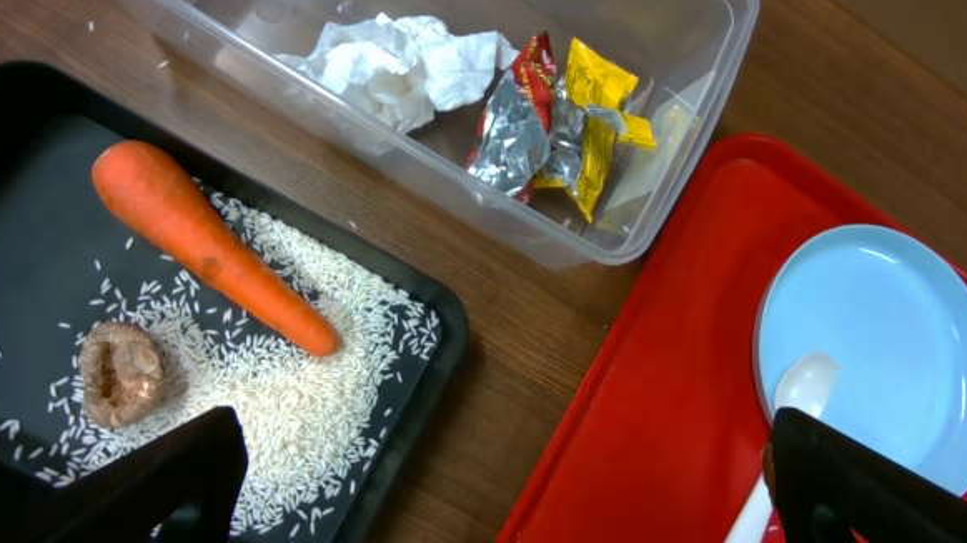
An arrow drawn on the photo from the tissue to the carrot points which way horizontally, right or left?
Left

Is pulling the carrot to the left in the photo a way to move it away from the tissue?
Yes

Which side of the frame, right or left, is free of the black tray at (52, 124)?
Right

